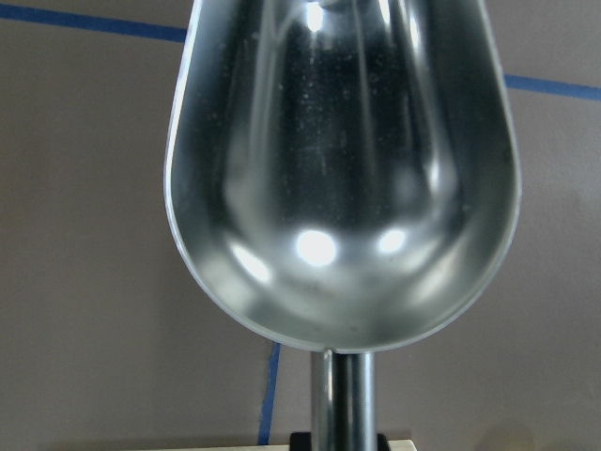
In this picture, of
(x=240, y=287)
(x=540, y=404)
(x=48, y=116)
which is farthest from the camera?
(x=540, y=404)

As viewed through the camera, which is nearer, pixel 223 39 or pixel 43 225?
pixel 223 39

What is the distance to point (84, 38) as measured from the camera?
0.997 ft

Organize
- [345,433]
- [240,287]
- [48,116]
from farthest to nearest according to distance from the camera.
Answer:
[48,116] > [240,287] > [345,433]

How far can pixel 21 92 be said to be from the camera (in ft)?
1.004

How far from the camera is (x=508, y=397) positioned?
38.3 cm

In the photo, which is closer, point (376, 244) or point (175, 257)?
point (376, 244)

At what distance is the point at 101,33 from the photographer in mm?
304

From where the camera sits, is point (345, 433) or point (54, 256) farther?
point (54, 256)

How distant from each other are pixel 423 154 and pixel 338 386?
0.078 metres

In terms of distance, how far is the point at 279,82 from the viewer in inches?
5.77

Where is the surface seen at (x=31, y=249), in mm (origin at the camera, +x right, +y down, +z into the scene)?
(-203, 19, 325)

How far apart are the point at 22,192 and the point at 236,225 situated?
0.866 feet

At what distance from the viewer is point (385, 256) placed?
13.1cm

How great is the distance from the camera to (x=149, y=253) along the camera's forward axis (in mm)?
334

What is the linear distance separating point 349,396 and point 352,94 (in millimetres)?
96

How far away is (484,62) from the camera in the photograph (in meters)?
0.158

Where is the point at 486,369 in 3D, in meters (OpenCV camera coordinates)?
(0.161, 0.126, 0.377)

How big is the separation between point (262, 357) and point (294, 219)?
25.0cm

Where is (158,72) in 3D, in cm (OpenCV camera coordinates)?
(-10.3, -10.9, 31.2)

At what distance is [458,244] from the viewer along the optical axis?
132 millimetres

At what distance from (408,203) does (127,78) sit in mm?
255

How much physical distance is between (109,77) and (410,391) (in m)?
0.345
